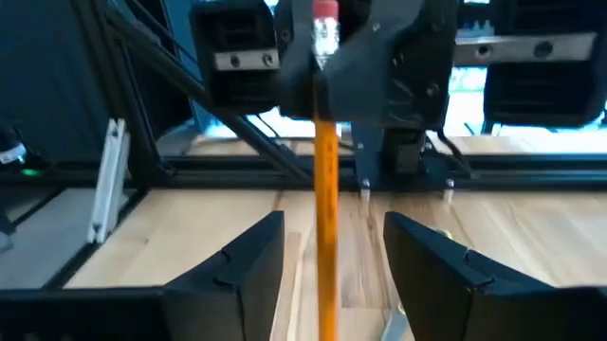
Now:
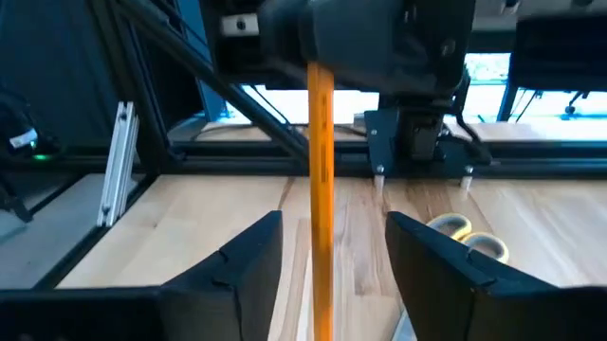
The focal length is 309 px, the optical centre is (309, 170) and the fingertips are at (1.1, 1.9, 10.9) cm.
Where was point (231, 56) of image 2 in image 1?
[226, 88]
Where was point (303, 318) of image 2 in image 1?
[291, 330]
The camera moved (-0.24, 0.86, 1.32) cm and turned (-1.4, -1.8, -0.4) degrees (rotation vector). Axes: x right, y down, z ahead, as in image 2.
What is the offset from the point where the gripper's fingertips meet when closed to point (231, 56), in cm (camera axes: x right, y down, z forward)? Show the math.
Match in image 1: (226, 88)
Lens distortion: small
With the camera's turn undone = (226, 88) rotated by (1.4, 1.8, 0.4) degrees = (236, 80)
Shift in y = 80 − 56 = 24 px
Pixels from centre = 80 − 170 = -90 px
Depth = (focal length × move down − pixels from centre × move ahead) ÷ shift = (309 × 0.86 − (-90) × 1.32) ÷ 24 = (265.74 − (-118.8)) ÷ 24 = 384.54 ÷ 24 = 16.0 cm
Right of the camera = (x − centre x) × depth ÷ focal length = (231 − 309) × 16.0 ÷ 309 = -4.0 cm
Down from the camera = (y − centre y) × depth ÷ focal length = (56 − 170) × 16.0 ÷ 309 = -5.9 cm
From the fingertips = (right, down, depth) − fingertips = (-4.0, -5.9, 16.0) − (1.1, 1.9, 10.9) = (-5.1, -7.8, 5.1) cm
Would the fingertips close on that exact spot? no
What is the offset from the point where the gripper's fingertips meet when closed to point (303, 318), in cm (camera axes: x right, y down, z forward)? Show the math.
Match in image 1: (291, 330)
Lens distortion: small
With the camera's turn undone = (291, 330) rotated by (1.4, 1.8, 0.4) degrees = (300, 320)
Shift in x = 300 − 303 = -3 px, too small to triangulate
Depth ≈ 24.1 cm
Right of the camera ≈ -0.5 cm
Down from the camera ≈ 11.7 cm
From the fingertips = (right, down, depth) − fingertips = (-0.5, 11.7, 24.1) − (1.1, 1.9, 10.9) = (-1.6, 9.8, 13.2) cm
Would the fingertips close on that exact spot? no
